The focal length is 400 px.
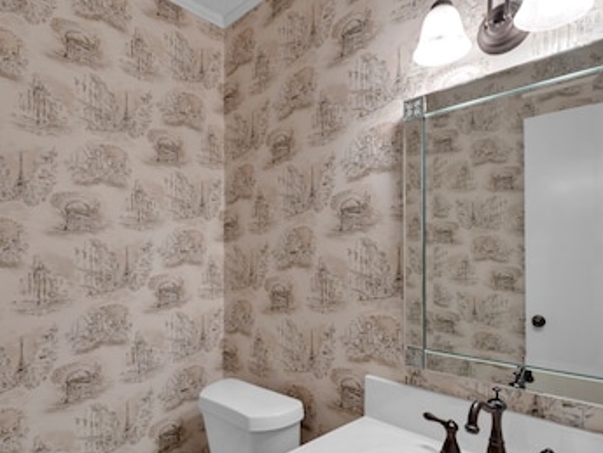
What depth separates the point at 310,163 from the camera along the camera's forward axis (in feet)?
4.87

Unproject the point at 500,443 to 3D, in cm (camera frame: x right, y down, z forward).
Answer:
(44, 49, 88)

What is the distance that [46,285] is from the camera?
121 centimetres

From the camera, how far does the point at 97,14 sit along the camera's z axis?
1435 millimetres

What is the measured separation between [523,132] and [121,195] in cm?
127

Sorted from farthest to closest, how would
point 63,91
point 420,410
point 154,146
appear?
point 154,146 → point 63,91 → point 420,410

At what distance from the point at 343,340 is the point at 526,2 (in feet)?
3.30

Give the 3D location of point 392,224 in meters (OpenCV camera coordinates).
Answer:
(0.27, 0.01, 1.27)

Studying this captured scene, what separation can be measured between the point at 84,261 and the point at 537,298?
1357 mm

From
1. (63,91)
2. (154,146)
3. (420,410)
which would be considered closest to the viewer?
(420,410)

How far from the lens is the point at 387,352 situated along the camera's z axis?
4.04 ft

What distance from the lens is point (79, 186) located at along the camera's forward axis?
4.35ft

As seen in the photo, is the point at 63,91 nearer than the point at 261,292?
Yes

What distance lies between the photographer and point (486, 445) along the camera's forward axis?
96 centimetres

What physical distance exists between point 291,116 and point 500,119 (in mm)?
733

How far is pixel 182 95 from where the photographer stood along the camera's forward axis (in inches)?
66.3

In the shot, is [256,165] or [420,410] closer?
[420,410]

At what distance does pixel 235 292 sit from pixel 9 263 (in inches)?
33.9

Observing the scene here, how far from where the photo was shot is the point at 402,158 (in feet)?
4.09

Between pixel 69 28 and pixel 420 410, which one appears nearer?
pixel 420 410

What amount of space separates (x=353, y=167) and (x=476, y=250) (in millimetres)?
470

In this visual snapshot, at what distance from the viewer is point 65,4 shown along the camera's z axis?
136cm

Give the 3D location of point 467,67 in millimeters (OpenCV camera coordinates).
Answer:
(428, -408, 1157)
